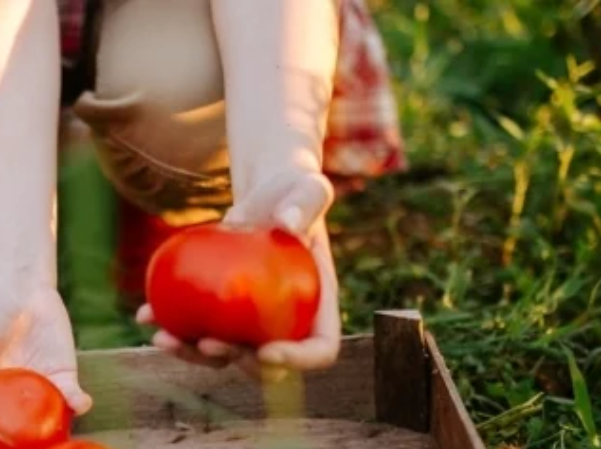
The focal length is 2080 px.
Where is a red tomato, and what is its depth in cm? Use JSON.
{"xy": [234, 287], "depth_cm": 111.1}
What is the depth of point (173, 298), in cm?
113.5
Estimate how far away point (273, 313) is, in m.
1.117
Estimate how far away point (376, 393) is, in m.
1.318
